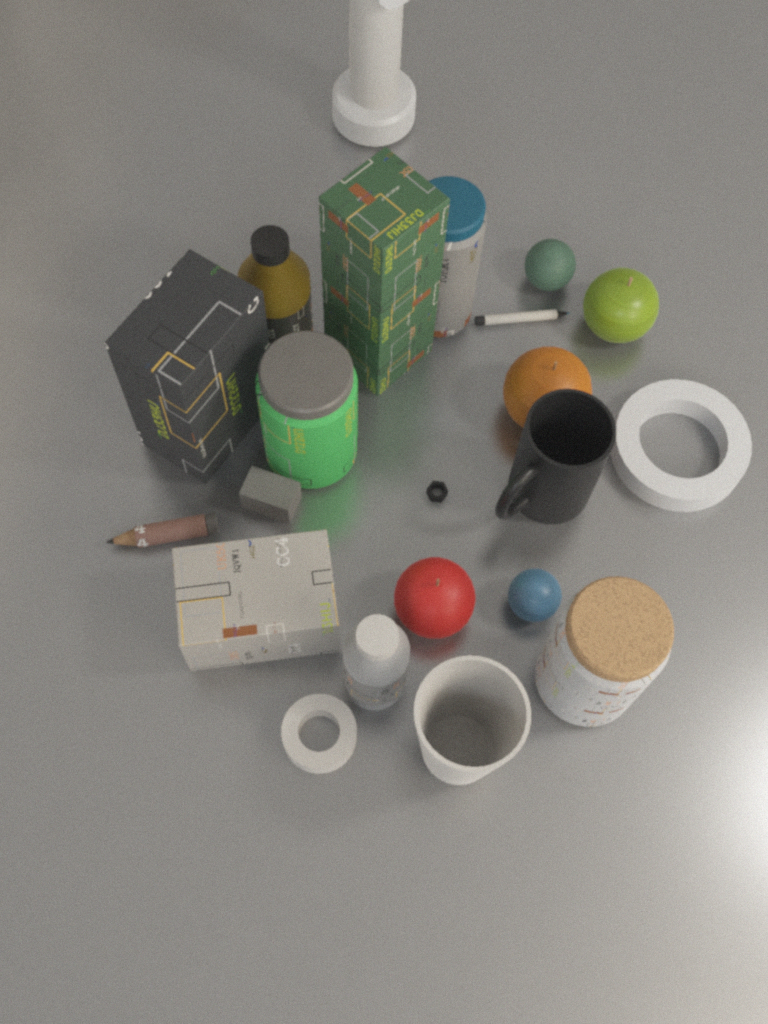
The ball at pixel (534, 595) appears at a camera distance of 86.7 centimetres.
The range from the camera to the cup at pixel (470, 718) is 86.4 centimetres.
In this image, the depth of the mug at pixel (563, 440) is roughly 93.9 centimetres.
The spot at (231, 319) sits 82.1 centimetres from the camera.
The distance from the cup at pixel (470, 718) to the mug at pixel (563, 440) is 24.8 centimetres.
